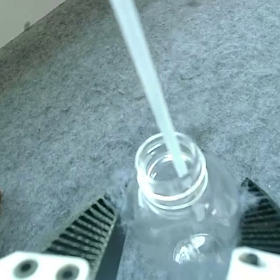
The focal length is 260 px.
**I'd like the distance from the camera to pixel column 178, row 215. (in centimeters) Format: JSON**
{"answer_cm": 10.8}

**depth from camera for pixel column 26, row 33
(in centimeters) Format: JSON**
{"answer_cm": 42.3}

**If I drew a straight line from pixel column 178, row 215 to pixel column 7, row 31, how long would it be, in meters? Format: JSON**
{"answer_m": 0.433}

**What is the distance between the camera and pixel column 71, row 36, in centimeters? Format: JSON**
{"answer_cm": 39.0}

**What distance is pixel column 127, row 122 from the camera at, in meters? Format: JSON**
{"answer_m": 0.279}

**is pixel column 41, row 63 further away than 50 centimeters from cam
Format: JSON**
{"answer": false}

